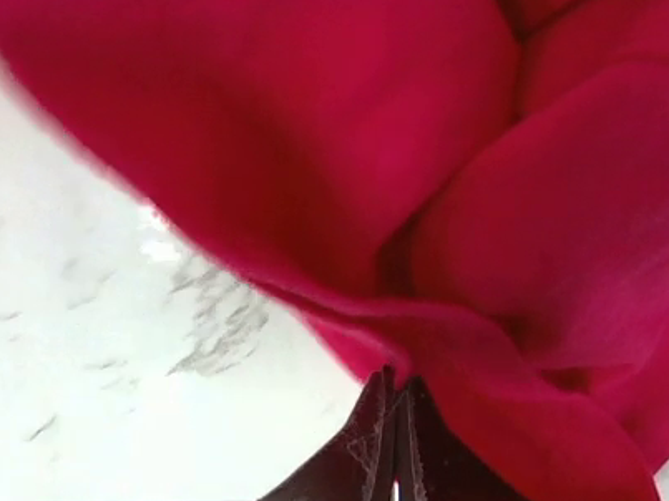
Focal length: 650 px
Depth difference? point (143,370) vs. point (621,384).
approx. 3.0 cm
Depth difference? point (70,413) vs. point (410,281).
approx. 5.4 cm
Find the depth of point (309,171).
approx. 12.0 cm
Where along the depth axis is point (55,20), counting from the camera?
approx. 12.6 cm
